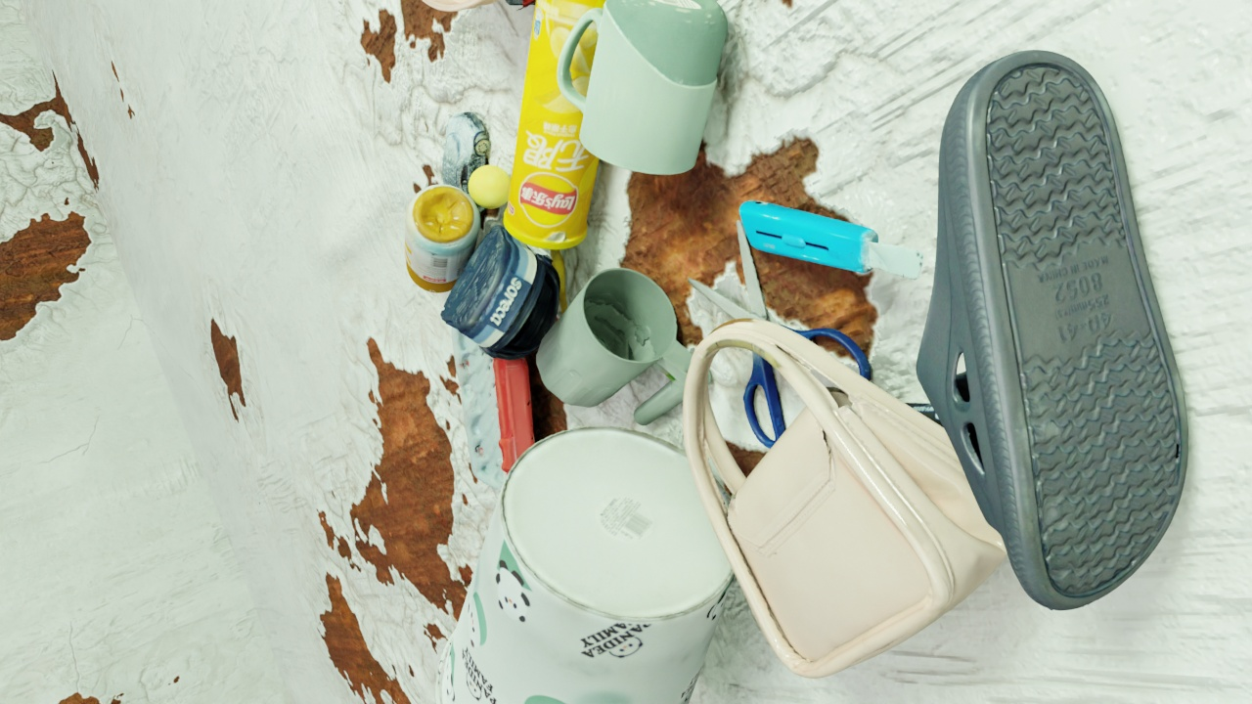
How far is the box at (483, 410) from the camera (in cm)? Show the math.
Edge pixels: (470, 340), (492, 487)
Real span ≈ 15.7 cm
Span in the image = √((492 − 470)² + (487 − 340)²) = 149 px
Focal length ≈ 900 px
Distance from the camera = focal length × real span / span in the image = 900 × 15.7 / 149 = 94.8 cm
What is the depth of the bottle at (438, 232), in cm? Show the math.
Edge pixels: (442, 184), (442, 292)
Real span ≈ 10.6 cm
Span in the image = 292 − 184 = 108 px
Distance from the camera = focal length × real span / span in the image = 900 × 10.6 / 108 = 88.3 cm
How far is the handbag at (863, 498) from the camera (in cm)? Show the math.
Edge pixels: (737, 319), (904, 639)
Real span ≈ 23.8 cm
Span in the image = √((904 − 737)² + (639 − 319)²) = 361 px
Distance from the camera = focal length × real span / span in the image = 900 × 23.8 / 361 = 59.3 cm
